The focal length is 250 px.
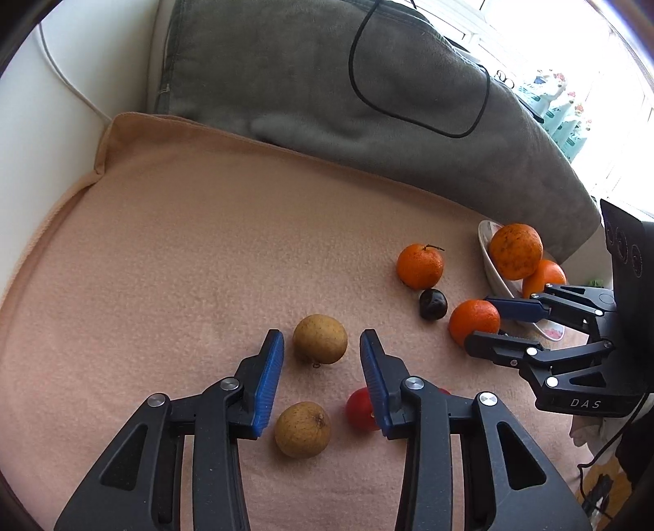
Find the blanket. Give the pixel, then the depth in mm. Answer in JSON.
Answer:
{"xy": [183, 245], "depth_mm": 145}

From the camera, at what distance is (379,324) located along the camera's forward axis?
15.9 centimetres

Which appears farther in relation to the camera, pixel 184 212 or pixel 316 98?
pixel 316 98

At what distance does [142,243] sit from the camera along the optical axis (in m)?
0.134

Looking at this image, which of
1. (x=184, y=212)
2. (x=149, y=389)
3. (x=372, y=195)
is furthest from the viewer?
(x=372, y=195)

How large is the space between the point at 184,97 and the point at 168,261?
0.186 metres

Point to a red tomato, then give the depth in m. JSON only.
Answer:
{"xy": [359, 409], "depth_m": 0.105}

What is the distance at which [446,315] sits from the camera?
183 mm

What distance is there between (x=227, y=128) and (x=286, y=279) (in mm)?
183

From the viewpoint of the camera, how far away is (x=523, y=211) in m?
0.299

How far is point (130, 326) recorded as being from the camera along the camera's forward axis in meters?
0.102

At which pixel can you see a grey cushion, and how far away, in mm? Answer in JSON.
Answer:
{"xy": [327, 82], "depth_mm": 186}

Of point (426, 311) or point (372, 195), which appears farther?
point (372, 195)

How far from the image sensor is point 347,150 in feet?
0.766

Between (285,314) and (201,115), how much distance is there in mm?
223

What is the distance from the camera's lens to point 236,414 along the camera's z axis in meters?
0.067

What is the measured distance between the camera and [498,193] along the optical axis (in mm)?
266

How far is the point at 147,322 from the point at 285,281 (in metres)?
0.087

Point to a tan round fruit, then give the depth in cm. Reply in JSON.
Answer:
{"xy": [319, 339], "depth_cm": 11.4}

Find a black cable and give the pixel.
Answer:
(352, 77)

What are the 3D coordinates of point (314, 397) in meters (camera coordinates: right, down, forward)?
(-0.004, 0.064, 0.116)

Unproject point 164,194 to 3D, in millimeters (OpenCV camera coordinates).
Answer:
(-126, -62, 164)
